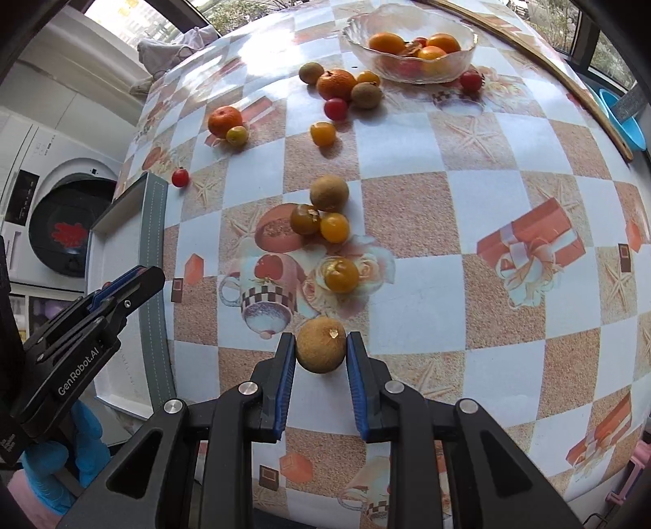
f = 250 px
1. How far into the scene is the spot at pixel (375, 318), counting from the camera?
6.4 inches
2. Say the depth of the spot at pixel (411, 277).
6.2 inches
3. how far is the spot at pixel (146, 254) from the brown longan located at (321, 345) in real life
8.9 inches
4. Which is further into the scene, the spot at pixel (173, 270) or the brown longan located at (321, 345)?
The spot at pixel (173, 270)
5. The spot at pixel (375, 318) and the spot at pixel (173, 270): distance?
8.3 inches
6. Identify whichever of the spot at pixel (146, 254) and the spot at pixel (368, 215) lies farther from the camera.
The spot at pixel (146, 254)
